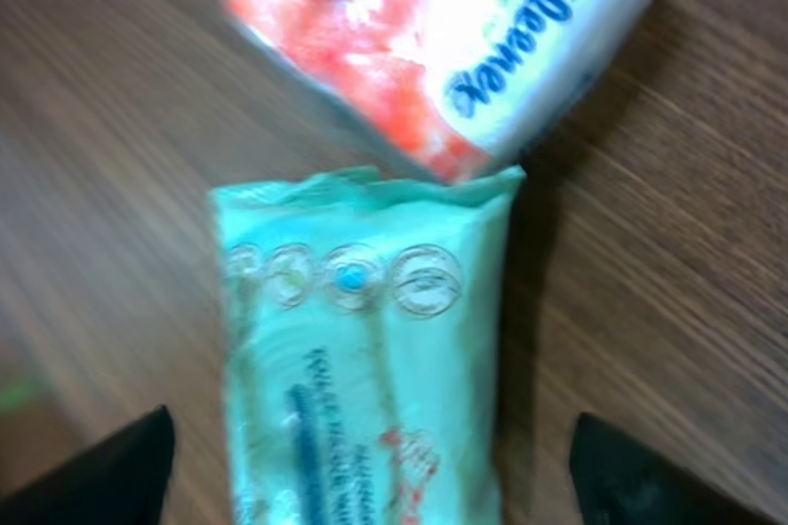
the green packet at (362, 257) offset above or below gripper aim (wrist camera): Up by 29 mm
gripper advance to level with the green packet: 22 mm
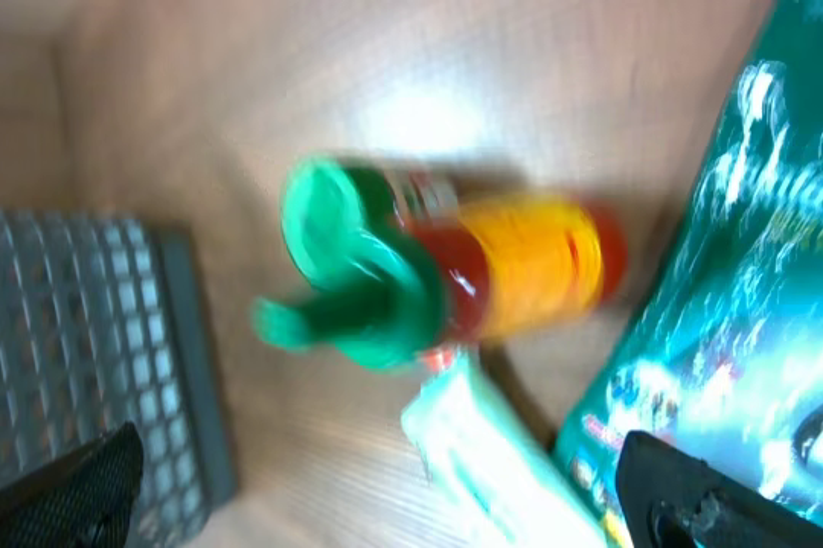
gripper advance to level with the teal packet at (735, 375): 91 mm
